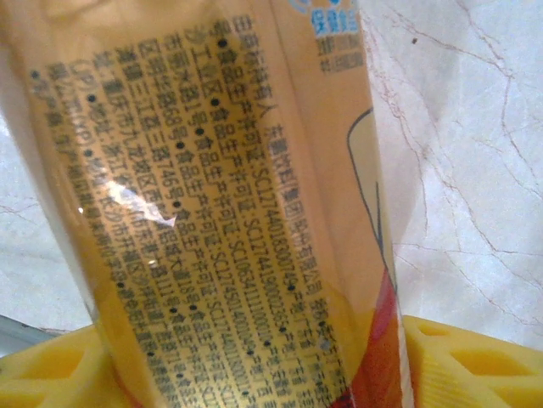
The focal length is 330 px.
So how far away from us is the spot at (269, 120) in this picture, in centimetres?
The spot at (269, 120) sits about 5.1 cm away.

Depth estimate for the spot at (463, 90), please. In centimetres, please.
Its depth is about 10.7 cm.

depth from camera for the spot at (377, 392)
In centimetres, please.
Around 6.5 cm.

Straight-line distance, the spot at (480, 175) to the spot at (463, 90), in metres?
Somewhere around 0.031 m.

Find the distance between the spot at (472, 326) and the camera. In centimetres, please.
The camera is 13.8 cm from the spot at (472, 326).

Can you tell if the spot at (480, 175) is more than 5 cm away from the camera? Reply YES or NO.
YES.

